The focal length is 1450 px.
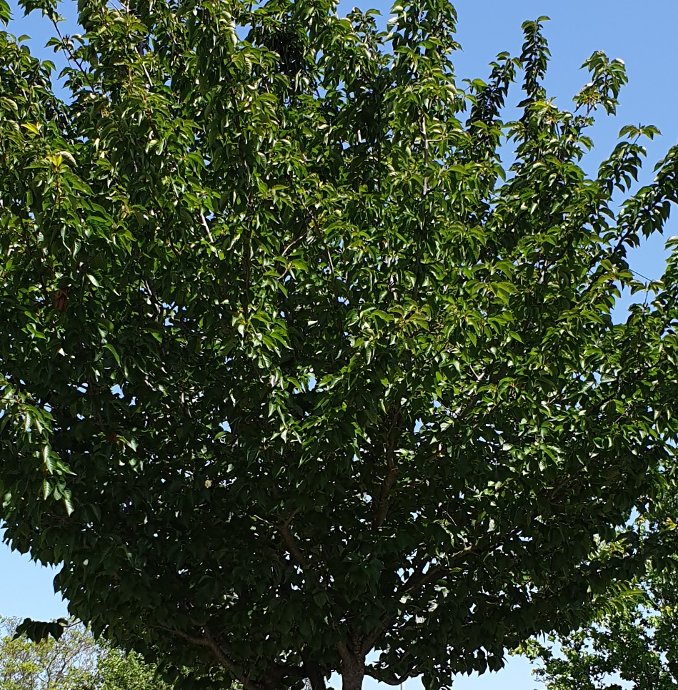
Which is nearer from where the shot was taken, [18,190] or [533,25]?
[18,190]

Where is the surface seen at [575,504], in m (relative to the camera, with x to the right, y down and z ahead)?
(1.19, 0.80, 7.29)

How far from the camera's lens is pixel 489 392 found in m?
6.67

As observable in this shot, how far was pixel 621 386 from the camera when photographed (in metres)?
7.17

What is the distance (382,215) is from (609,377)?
1.41m

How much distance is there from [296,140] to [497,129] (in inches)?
57.7

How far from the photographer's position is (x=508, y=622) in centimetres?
755

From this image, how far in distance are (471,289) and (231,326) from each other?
1.12 metres

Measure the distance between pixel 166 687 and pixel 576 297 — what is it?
71.9ft

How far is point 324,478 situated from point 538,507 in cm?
121

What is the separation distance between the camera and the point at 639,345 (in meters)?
7.20

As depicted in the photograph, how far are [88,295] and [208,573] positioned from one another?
5.02ft

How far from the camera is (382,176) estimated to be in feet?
23.5

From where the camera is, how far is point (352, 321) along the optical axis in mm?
6385

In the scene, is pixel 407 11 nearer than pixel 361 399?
No

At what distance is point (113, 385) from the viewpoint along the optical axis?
685cm

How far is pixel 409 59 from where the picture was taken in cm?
754

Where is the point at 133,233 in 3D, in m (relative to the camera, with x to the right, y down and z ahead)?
(-0.95, -0.51, 6.79)

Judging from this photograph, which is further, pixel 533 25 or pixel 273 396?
pixel 533 25

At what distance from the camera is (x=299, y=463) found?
6.63 m

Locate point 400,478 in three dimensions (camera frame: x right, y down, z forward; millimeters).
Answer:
(301, 654, 7085)
